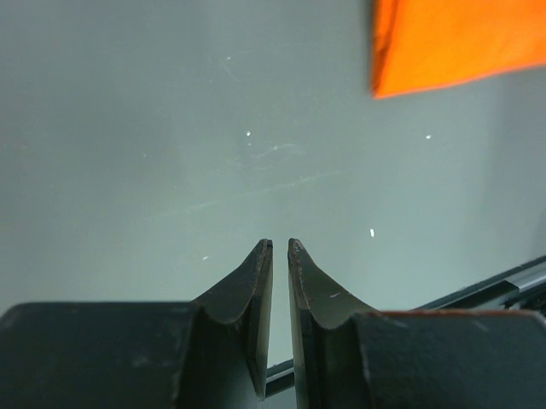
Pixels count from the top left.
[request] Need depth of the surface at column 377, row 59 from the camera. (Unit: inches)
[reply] The depth is 8.6 in.
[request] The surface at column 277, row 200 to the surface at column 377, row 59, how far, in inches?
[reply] About 4.6 in apart.
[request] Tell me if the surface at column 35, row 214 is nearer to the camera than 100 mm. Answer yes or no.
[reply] no
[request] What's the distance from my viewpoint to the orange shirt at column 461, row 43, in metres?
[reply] It's roughly 0.233 m from the lens.
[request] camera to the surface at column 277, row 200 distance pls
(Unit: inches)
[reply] 9.3 in from the camera.
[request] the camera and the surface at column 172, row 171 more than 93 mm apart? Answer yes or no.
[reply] yes
